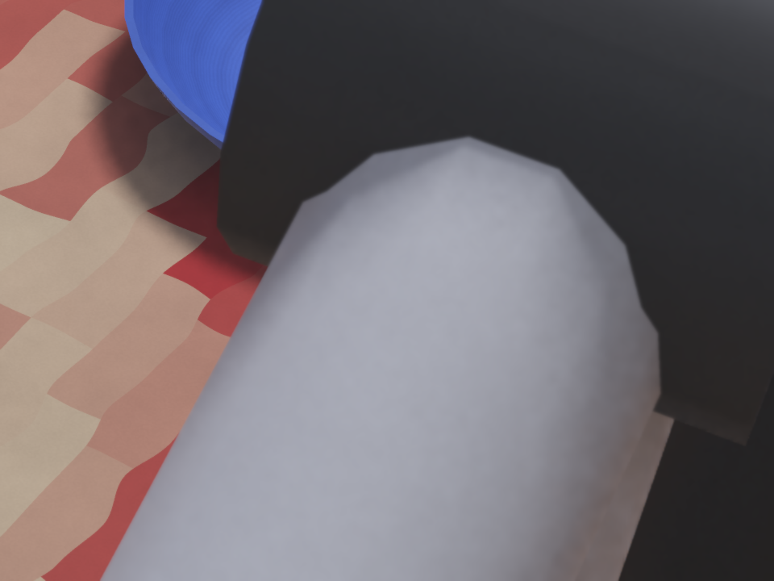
Query: I'm trying to figure out if pixel (197, 38) or pixel (713, 73) is closer to the camera. Which?
Result: pixel (713, 73)
Query: how far away is pixel (710, 159) from pixel (411, 559)
Answer in cm.
Result: 6.2
Query: what's the real distance pixel (158, 43) to pixel (580, 541)
Answer in cm.
Result: 56.1
